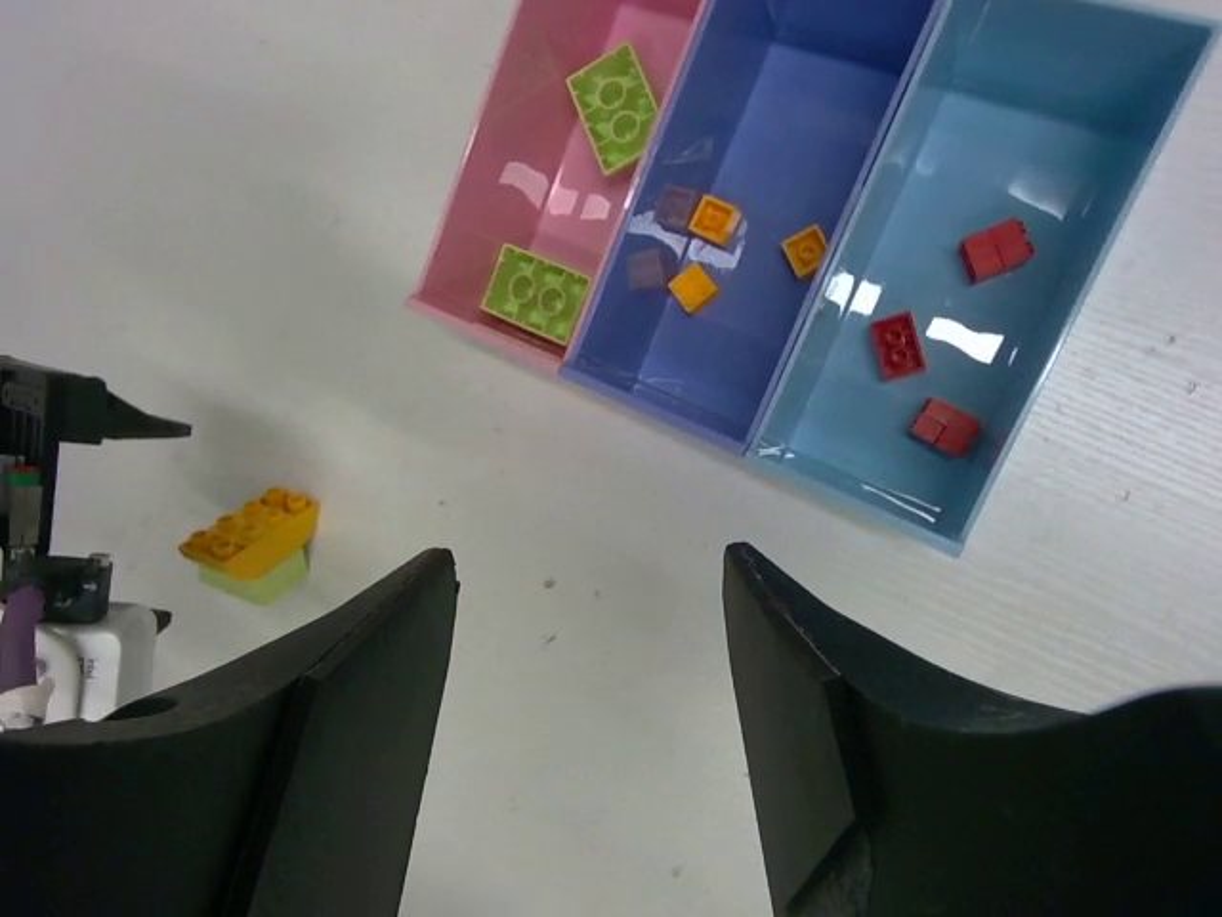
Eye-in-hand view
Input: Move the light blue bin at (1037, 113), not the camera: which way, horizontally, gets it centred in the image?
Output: left
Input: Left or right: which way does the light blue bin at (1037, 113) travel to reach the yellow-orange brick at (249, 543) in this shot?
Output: left
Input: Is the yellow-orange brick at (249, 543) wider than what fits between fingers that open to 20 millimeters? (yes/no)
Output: yes
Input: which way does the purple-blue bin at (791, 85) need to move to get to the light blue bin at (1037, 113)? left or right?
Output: right
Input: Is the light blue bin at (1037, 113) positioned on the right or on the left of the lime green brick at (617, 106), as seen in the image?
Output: right
